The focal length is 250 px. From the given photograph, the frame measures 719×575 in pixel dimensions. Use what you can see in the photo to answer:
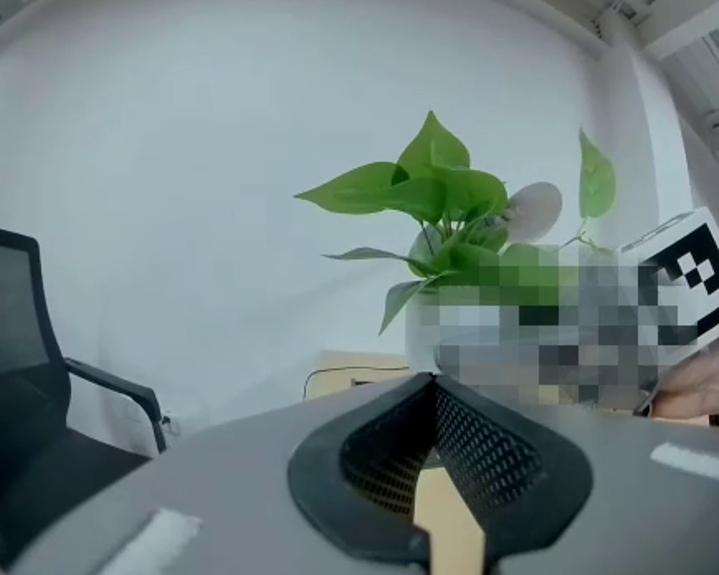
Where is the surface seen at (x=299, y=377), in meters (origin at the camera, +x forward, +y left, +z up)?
(0.796, 0.192, -0.282)

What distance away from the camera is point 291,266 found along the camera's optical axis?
0.772 m

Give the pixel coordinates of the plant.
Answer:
[450, 197]

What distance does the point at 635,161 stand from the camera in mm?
624

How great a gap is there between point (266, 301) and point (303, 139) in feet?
1.696

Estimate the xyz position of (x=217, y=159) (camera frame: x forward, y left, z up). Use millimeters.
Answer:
(736, 478, 392)

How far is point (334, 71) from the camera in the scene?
0.715 m

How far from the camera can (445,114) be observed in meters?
0.737

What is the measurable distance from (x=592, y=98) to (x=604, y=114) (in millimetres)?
115

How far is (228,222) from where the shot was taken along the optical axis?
756mm

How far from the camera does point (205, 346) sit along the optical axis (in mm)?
783

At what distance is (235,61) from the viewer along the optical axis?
0.701 metres

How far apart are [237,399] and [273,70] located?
3.630 ft

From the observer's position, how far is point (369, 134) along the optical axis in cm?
74.2

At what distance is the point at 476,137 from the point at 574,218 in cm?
56.3
